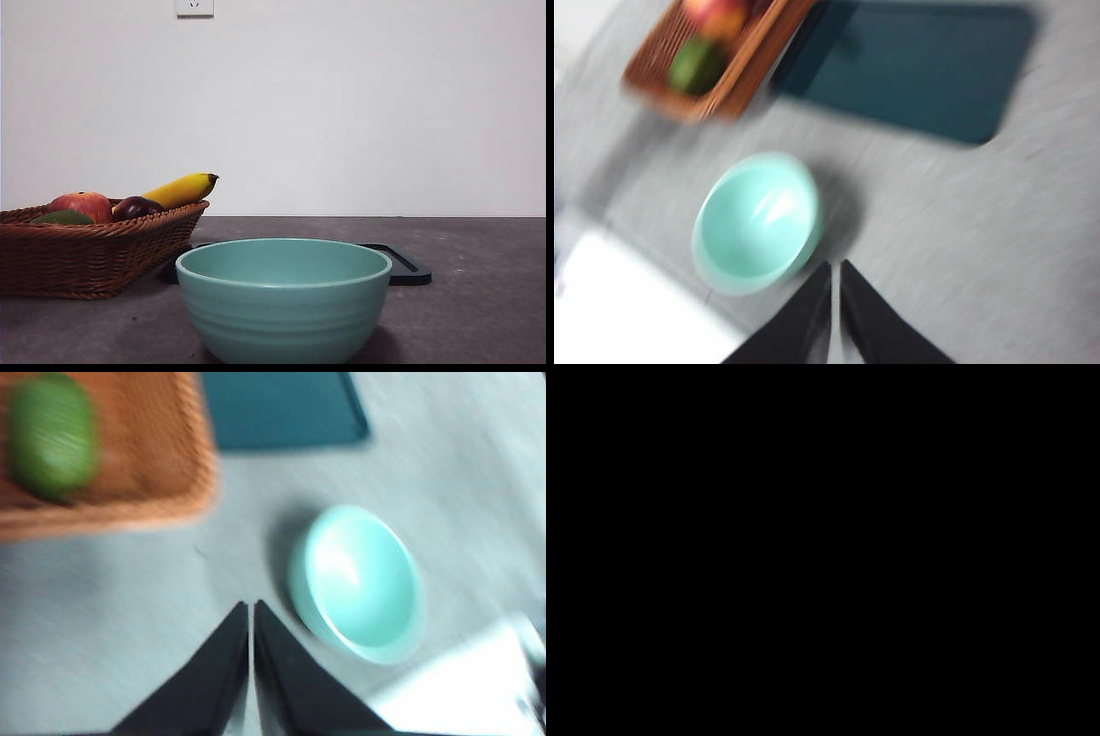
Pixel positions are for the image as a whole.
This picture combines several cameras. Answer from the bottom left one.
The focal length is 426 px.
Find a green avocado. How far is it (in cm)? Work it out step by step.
Position in the image: (53, 431)
Opposite edges: (6, 439), (97, 433)
Size in pixels = √((97 - 6)² + (439 - 433)²) = 91 px
Actual size ≈ 5.2 cm
Distance = focal length × actual size / size in pixels = 426 × 5.2 / 91 = 24.3 cm
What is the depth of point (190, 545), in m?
0.329
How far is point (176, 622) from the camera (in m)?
0.301
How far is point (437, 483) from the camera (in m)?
0.544
